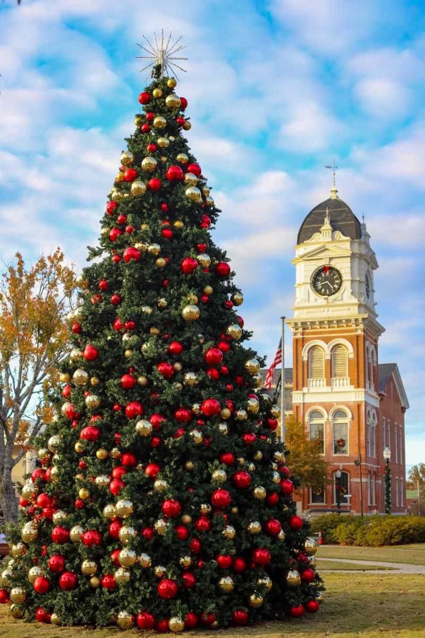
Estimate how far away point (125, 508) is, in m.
7.781
